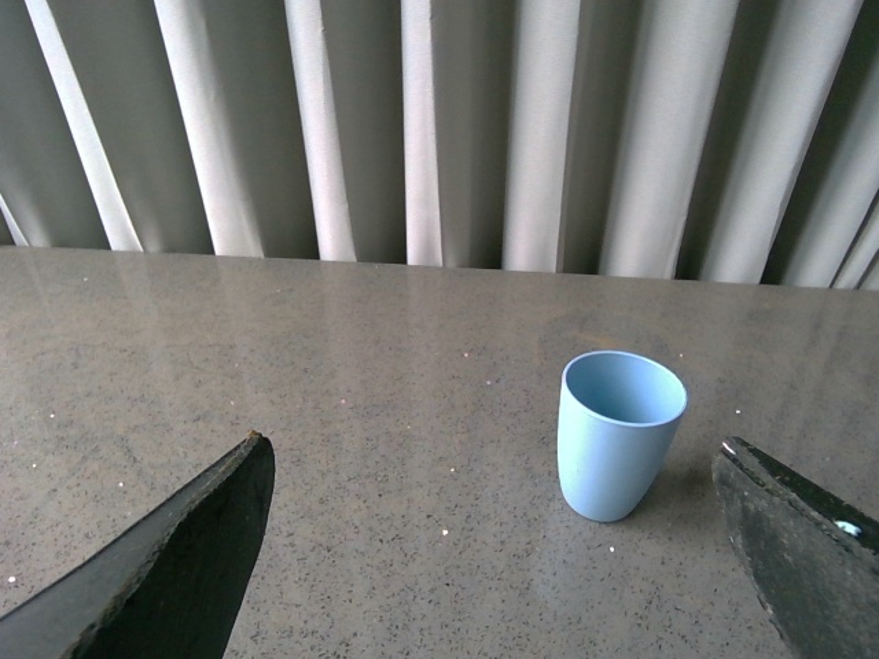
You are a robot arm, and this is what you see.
**Question:** What does the blue cup at x=618, y=434 measure across? Give it in cm.
**Answer:** 7 cm

**Question:** Determine the length of the blue cup at x=618, y=434. Give it in cm.
**Answer:** 12 cm

